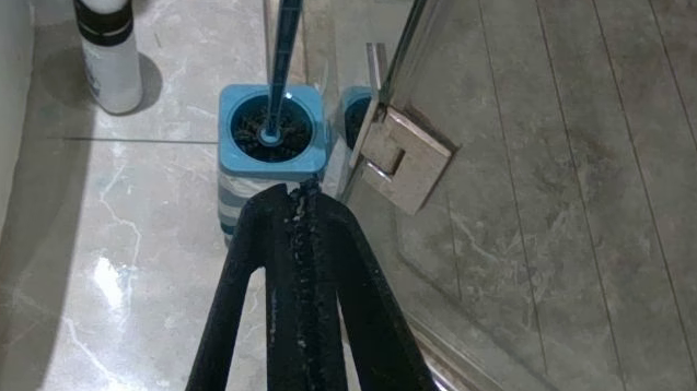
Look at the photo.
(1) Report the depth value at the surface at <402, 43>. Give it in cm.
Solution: 44.3 centimeters
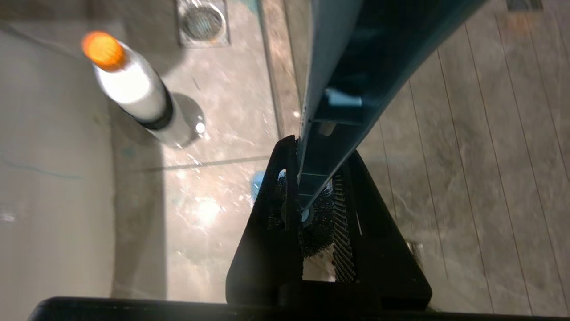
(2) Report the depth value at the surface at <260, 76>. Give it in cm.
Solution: 54.7 centimeters
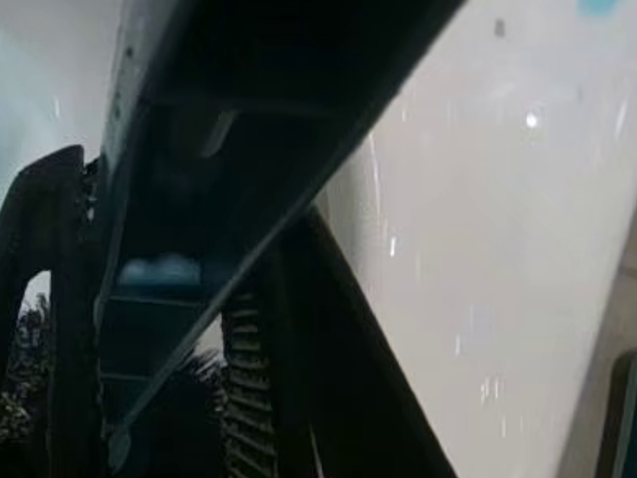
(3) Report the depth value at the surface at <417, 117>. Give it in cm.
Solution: 22.7 centimeters
